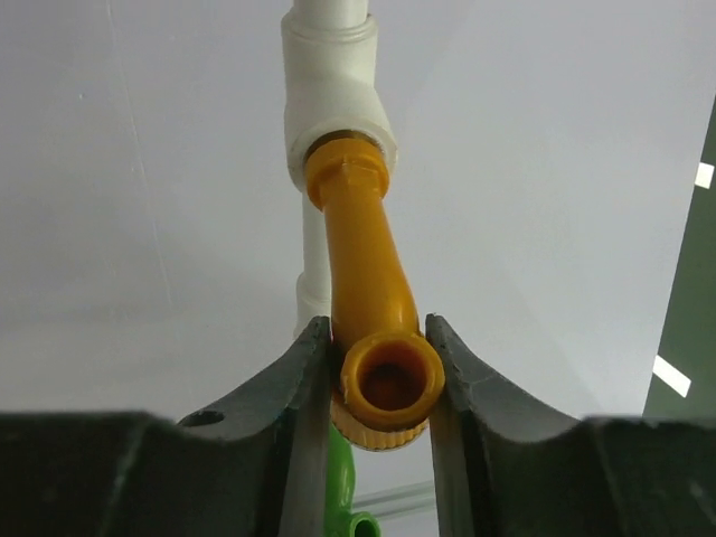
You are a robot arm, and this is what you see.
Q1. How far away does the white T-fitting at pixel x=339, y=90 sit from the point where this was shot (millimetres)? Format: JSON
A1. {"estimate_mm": 163}

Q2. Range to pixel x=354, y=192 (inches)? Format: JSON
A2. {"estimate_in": 5.8}

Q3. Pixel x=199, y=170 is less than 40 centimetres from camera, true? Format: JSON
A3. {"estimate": false}

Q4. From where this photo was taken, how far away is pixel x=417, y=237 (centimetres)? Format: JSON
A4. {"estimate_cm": 59.1}

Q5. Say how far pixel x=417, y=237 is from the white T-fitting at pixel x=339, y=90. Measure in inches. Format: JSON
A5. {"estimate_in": 17.2}

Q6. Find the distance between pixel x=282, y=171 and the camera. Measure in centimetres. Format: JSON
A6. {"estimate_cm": 52.7}

